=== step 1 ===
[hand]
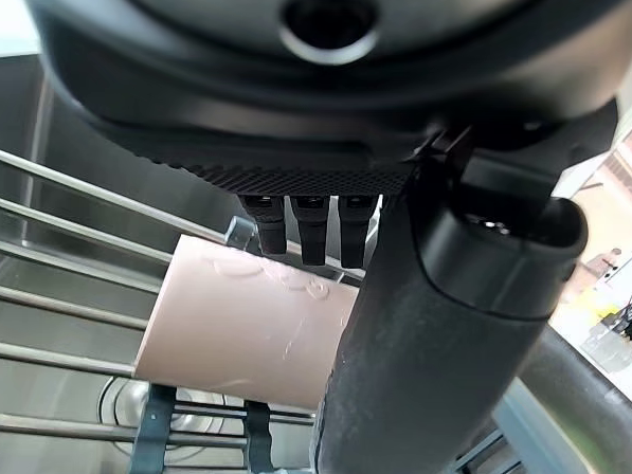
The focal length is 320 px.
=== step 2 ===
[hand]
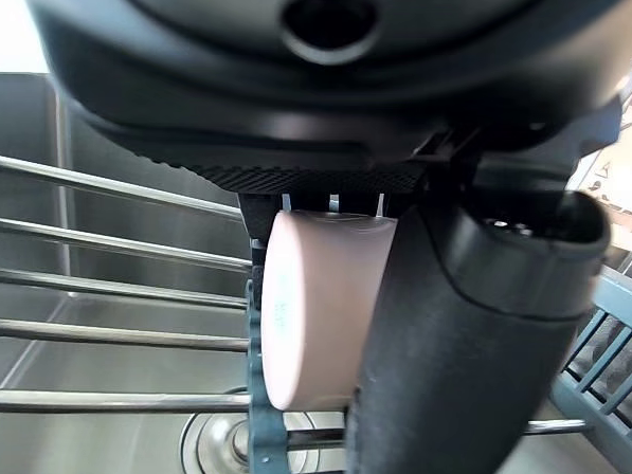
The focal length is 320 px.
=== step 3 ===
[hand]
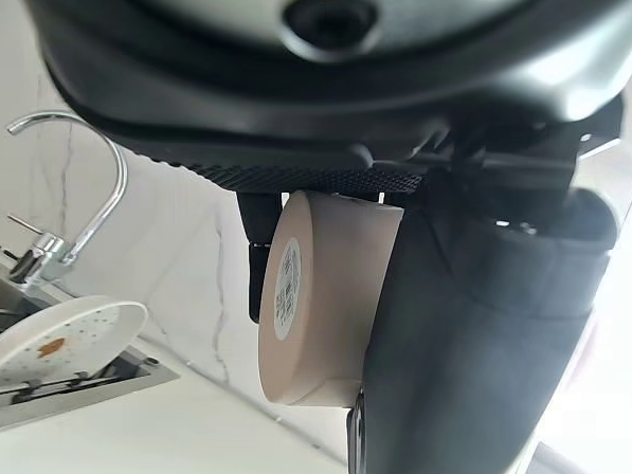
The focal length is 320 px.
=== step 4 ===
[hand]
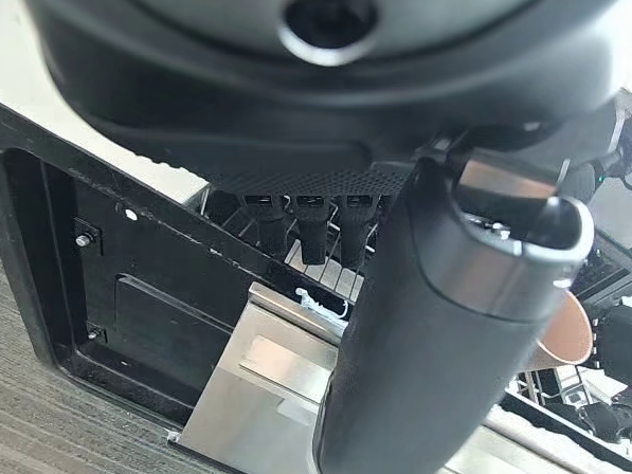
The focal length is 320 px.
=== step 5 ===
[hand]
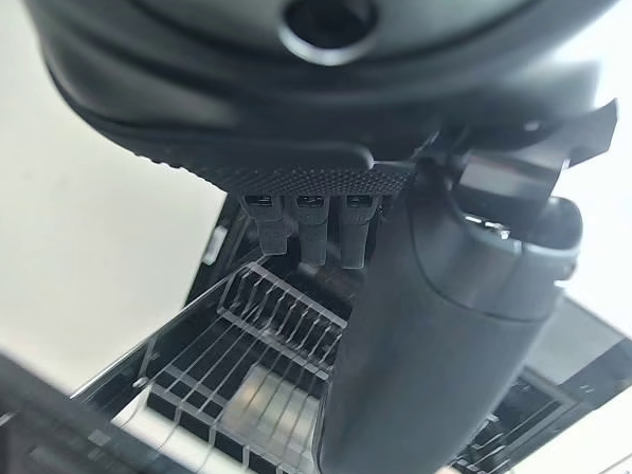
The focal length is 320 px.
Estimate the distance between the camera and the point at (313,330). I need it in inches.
Roughly 19.8 inches.
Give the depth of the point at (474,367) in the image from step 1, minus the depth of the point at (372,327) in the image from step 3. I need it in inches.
-1.1 inches.
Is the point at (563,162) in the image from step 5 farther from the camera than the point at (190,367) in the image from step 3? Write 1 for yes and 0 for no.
0
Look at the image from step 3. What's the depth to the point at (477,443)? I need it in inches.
Roughly 2.3 inches.
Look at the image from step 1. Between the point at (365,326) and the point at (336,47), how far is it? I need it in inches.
Roughly 2.1 inches.
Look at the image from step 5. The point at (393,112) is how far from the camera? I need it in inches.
Roughly 1.9 inches.
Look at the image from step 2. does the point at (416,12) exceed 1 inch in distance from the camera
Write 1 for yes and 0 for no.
1
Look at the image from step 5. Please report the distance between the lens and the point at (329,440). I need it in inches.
Roughly 3.3 inches.
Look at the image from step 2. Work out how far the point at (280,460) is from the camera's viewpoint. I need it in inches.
Roughly 4.0 inches.
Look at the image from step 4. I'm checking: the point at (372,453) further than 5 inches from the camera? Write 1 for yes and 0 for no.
0
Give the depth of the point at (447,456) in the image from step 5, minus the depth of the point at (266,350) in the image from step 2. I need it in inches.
-1.5 inches.
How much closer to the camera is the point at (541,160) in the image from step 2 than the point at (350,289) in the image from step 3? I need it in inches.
1.3 inches.
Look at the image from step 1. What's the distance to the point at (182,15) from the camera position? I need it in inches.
Roughly 1.7 inches.
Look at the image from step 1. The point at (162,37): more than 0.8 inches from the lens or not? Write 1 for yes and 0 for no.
1
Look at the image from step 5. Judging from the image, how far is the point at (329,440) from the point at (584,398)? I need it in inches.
Roughly 20.6 inches.
